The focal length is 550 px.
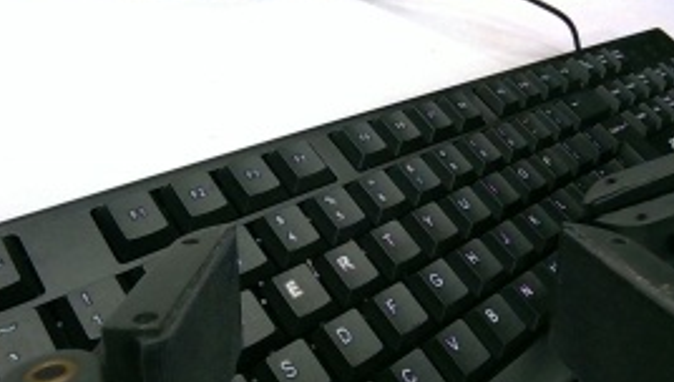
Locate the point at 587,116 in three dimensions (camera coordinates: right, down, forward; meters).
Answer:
(0.120, -0.035, 0.259)

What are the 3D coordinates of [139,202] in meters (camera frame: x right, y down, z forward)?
(-0.055, 0.003, 0.155)

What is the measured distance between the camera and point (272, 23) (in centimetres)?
27.2

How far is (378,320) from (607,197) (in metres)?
0.084

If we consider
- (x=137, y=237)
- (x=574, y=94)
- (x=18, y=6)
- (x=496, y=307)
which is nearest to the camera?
(x=137, y=237)

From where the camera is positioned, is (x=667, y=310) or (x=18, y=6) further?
(x=18, y=6)

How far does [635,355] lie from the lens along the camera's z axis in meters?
0.076

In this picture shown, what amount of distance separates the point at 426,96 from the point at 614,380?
6.66 inches

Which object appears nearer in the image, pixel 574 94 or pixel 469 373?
pixel 469 373

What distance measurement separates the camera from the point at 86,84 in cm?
21.0

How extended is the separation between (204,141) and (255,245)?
0.066 metres

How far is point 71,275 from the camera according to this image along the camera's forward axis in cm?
13.9

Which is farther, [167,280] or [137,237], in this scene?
[137,237]

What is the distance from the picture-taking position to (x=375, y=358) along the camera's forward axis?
0.483 feet

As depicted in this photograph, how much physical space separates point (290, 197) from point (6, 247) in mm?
80

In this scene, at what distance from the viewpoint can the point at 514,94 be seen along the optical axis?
256 millimetres

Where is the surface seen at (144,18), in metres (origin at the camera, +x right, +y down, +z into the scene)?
(-0.083, -0.075, 0.245)

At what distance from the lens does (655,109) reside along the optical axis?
0.948 feet

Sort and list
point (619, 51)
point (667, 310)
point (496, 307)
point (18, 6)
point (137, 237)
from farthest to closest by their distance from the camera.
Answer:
point (619, 51) → point (18, 6) → point (496, 307) → point (137, 237) → point (667, 310)

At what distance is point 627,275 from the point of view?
7.8 cm

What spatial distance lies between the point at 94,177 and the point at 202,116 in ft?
0.163

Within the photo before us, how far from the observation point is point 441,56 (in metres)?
0.299
